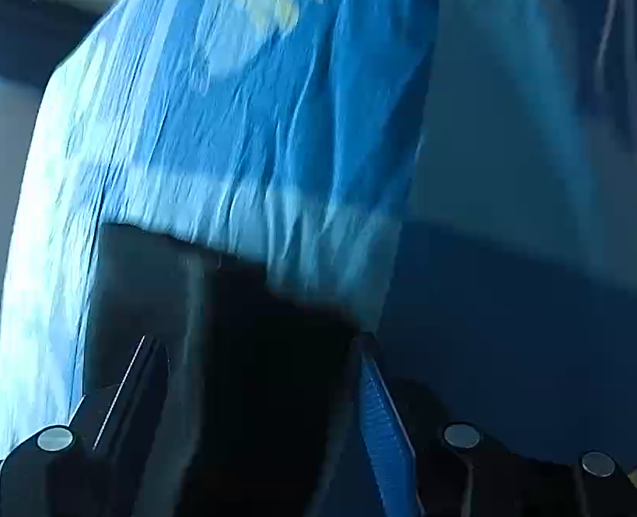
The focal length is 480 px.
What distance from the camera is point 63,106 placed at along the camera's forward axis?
0.776m

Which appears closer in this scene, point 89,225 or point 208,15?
point 208,15

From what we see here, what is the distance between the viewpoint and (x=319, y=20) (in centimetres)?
16.1

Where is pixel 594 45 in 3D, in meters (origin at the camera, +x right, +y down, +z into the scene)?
(0.071, -0.051, 0.096)

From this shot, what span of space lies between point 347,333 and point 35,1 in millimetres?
3117

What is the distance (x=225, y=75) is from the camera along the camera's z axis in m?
0.216

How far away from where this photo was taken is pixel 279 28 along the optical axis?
0.182m

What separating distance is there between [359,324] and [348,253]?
0.069 feet

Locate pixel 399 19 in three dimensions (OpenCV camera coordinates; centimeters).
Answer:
(2.7, -7.3, 13.4)

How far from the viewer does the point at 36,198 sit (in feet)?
2.734

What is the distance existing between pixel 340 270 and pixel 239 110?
96 millimetres

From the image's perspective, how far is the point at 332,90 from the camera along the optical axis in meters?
0.152

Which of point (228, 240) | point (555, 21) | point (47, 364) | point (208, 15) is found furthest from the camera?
point (47, 364)

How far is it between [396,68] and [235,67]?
102 millimetres

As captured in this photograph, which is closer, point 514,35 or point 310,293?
point 514,35

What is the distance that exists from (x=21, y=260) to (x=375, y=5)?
3.385 feet

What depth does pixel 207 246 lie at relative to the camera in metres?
0.197

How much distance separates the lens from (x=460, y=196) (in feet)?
0.401

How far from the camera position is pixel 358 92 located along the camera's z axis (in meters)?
0.143

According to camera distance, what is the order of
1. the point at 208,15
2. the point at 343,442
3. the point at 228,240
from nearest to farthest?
the point at 343,442
the point at 228,240
the point at 208,15

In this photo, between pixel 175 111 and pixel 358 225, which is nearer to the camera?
pixel 358 225

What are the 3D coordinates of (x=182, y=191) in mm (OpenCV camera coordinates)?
(-67, -33, 227)

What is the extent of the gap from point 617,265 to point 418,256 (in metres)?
0.054
